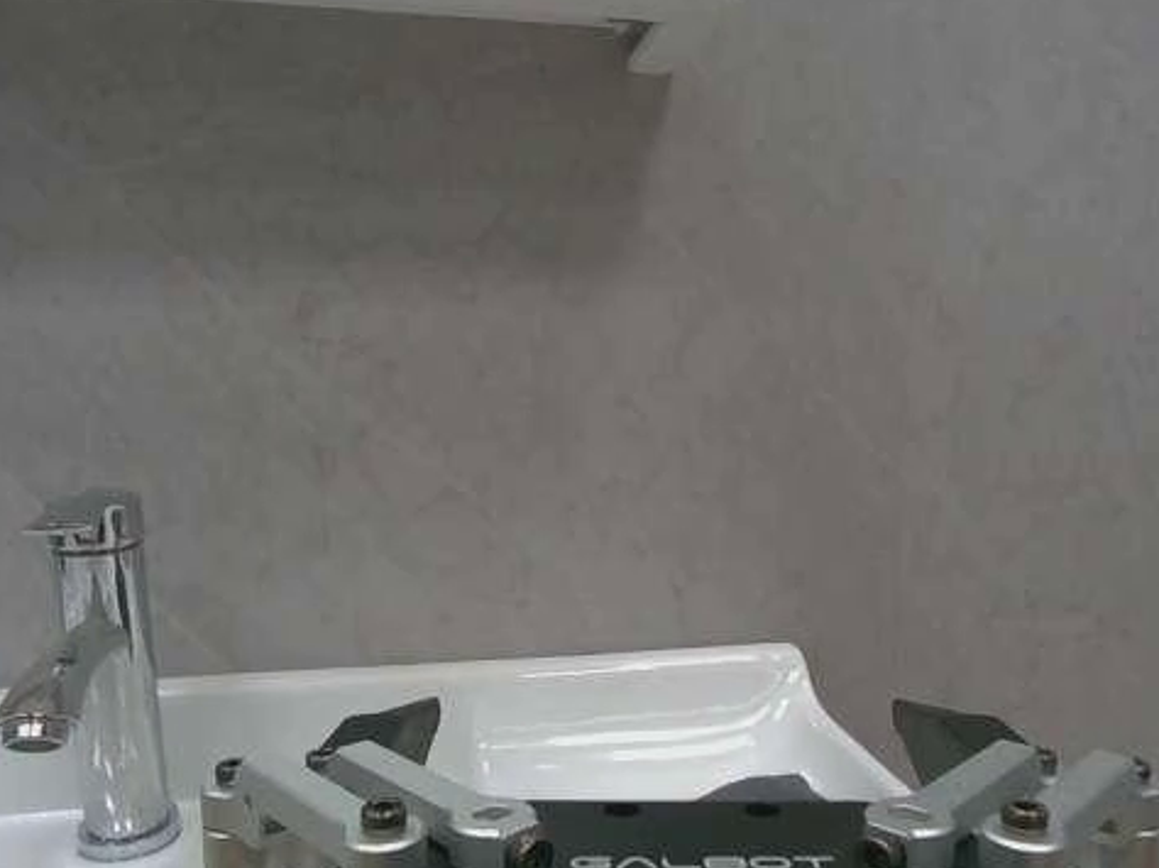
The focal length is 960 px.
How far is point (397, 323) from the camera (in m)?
0.564
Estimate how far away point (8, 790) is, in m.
0.532
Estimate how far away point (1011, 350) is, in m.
0.664
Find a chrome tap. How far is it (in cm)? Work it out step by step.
Pixel: (108, 661)
Edges: (53, 502), (97, 858)
Size in pixels = √((97 − 53)² + (858 − 502)²) = 359 px
Physical size ≈ 19.0 cm
Depth = focal length × physical size / size in pixels = 960 × 19.0 / 359 = 50.8 cm
